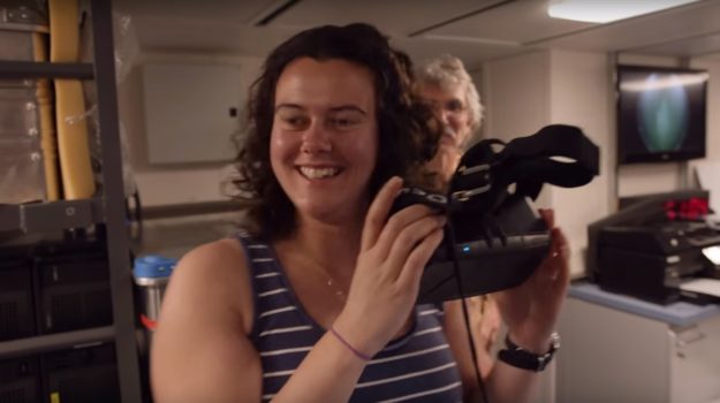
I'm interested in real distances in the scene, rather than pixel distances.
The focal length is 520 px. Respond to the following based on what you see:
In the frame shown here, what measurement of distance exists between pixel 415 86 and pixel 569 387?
6.19 feet

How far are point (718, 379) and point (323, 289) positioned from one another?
7.02ft

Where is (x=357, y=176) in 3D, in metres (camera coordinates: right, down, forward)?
(0.00, -0.03, 0.71)

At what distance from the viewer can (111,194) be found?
1.11 metres

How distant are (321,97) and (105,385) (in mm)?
936

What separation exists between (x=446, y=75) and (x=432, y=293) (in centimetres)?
85

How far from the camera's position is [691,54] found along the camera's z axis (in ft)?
8.02

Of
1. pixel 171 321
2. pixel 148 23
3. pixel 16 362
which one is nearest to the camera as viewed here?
pixel 171 321

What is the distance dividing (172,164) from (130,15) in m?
0.68

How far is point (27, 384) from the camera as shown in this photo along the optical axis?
3.74 feet

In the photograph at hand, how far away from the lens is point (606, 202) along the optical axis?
2.38 meters

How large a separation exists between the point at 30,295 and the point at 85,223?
0.72 ft

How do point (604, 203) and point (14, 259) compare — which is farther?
point (604, 203)

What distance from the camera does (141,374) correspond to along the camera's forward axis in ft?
4.18

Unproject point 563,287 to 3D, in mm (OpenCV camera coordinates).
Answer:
(286, 121, 730)

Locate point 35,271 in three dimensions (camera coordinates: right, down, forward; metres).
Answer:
(-0.71, 0.15, 1.14)

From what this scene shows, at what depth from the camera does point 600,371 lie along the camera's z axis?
2.15 m

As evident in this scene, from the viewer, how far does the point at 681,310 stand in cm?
192

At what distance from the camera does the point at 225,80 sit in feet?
6.20

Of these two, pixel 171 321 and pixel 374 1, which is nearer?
pixel 171 321

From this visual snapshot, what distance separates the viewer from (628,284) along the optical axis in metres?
2.09

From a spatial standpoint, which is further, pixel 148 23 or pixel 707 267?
pixel 707 267

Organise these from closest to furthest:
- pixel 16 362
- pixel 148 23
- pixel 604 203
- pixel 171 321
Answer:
pixel 171 321 < pixel 16 362 < pixel 148 23 < pixel 604 203
